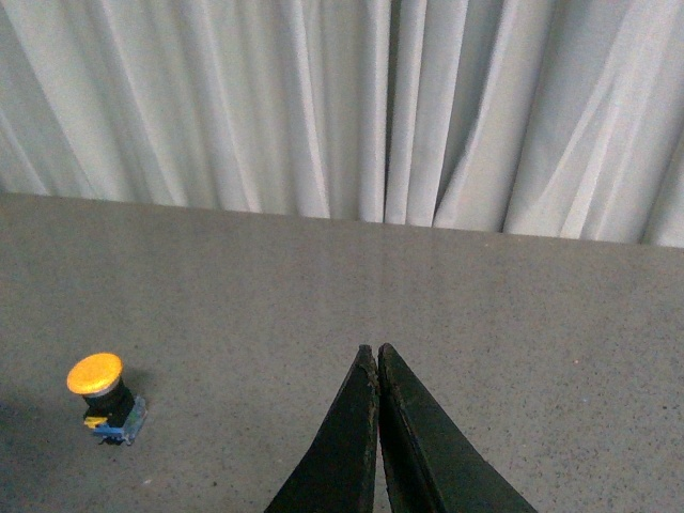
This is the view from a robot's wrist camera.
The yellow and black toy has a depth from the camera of 331 mm.
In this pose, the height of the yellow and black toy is 74 mm.
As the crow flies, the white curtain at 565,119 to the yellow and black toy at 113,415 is 551 mm.
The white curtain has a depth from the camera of 494 mm.
